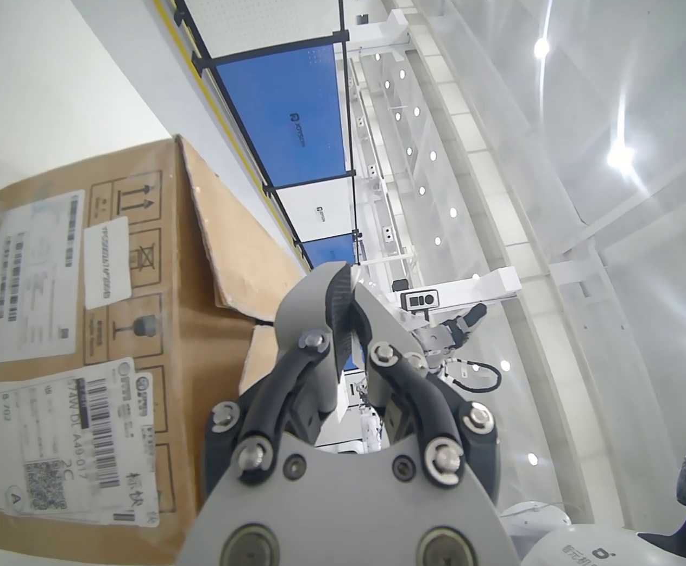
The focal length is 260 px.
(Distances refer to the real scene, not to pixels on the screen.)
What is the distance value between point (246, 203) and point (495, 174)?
4583mm

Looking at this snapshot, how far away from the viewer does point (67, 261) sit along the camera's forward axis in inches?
5.63

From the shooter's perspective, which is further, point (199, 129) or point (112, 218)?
point (199, 129)

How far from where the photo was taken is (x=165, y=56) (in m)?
1.463

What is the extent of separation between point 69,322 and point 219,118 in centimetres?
266.1

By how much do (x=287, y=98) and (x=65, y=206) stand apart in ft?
8.541

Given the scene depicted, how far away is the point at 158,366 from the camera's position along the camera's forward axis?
0.422 ft

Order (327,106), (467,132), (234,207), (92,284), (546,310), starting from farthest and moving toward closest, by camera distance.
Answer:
(467,132), (546,310), (327,106), (234,207), (92,284)

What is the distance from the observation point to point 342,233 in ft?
13.515

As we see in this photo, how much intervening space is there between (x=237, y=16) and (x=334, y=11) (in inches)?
25.93

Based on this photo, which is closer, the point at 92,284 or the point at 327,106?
the point at 92,284

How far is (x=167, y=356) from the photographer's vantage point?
12.9cm

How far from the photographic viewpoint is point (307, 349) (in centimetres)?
8.6

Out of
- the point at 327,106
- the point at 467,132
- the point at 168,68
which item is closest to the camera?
the point at 168,68

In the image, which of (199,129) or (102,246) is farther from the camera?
(199,129)

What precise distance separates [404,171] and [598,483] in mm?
7283

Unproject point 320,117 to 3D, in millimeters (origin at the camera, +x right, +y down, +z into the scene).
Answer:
(-210, -1556, 2404)

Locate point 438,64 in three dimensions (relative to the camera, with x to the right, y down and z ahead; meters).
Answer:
(2.033, -4.717, 5.342)

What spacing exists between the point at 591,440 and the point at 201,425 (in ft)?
18.121

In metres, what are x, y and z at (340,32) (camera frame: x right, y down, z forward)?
(-0.026, -1.798, 1.776)

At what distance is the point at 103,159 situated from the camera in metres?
0.155

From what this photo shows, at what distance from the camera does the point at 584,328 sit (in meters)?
3.624

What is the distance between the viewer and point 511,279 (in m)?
4.275
